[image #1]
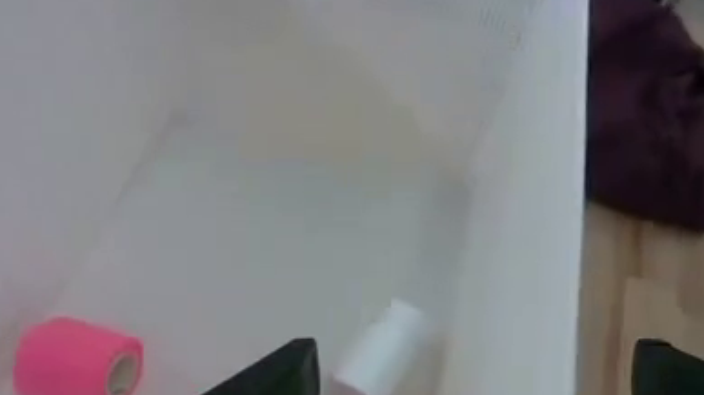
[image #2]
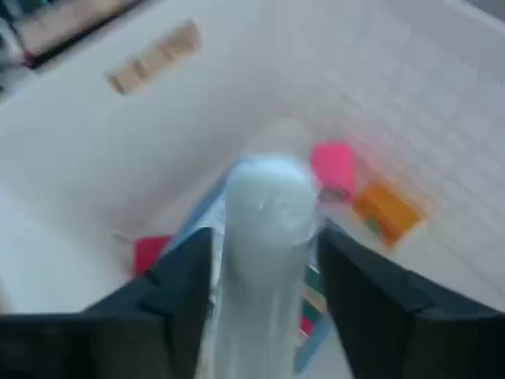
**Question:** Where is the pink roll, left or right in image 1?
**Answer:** left

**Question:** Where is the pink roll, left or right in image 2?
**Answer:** right

